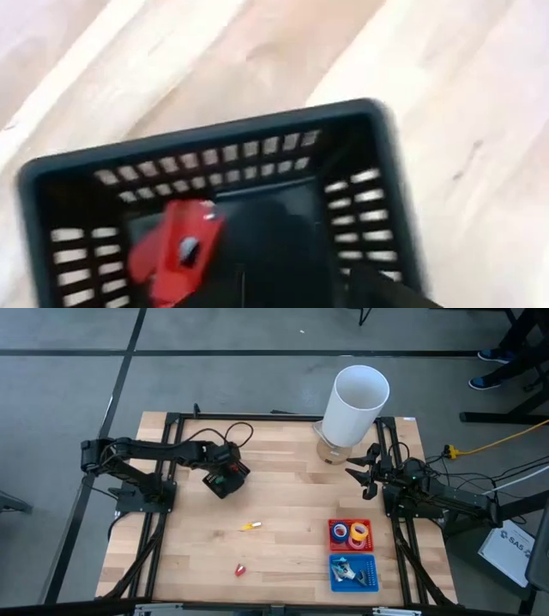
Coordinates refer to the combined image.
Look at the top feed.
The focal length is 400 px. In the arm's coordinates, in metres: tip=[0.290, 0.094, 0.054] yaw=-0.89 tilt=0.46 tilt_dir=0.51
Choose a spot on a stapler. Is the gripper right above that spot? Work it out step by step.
Stapler: at (178, 259)
Going straight down, the gripper lands at: (271, 272)
Gap right in the image ≈ -0.035 m
Gap up in the image ≈ 0.006 m
Image right, in the arm's axes = (cos(yaw), sin(yaw)) = (cos(-0.89), sin(-0.89)) = (0.629, -0.777)
Image up, in the arm's axes = (-sin(yaw), cos(yaw)) = (0.777, 0.629)
Move = gap right × image right + gap up × image up = -0.035 × (0.629, -0.777) + 0.006 × (0.777, 0.629) = (-0.017, 0.031) m
New position = tip + move = (0.290, 0.094) + (-0.017, 0.031) = (0.273, 0.125) m
Length of the move = √((-0.017)² + 0.031²) = 0.035 m
Lined up (within 0.02 m)? 0.035 ≥ 0.02, so no
